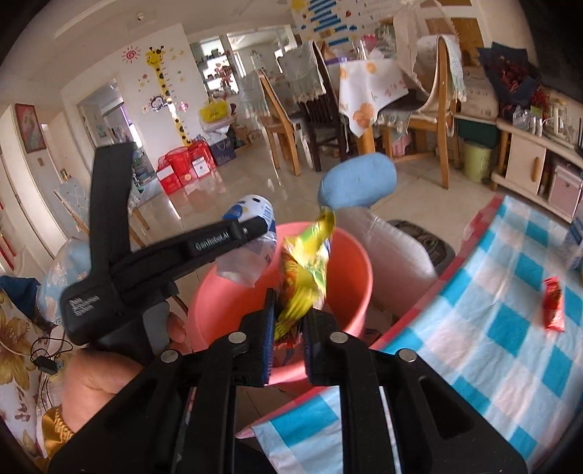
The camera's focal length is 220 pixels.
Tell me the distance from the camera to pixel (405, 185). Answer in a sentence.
The distance between the lens and pixel (405, 185) is 124 cm.
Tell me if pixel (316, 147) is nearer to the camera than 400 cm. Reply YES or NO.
YES
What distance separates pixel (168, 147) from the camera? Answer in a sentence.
The depth at pixel (168, 147) is 256 cm.
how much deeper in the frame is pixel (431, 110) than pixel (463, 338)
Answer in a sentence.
Depth-wise, pixel (431, 110) exceeds pixel (463, 338) by 72 cm.
